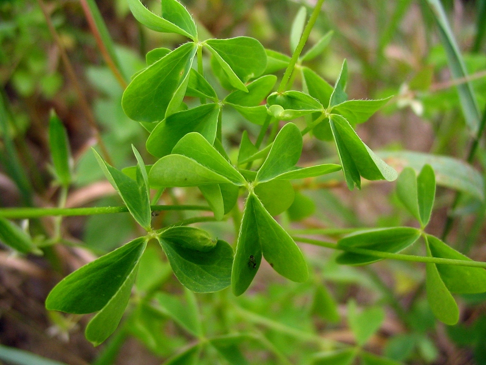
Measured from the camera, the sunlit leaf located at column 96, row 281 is 75 mm away.
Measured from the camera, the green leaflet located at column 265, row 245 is 79 mm away.
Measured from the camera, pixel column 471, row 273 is 81 mm away.
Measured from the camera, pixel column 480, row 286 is 80 mm away.
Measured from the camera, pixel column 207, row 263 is 77 mm away.
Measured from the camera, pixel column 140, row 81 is 75 mm away.
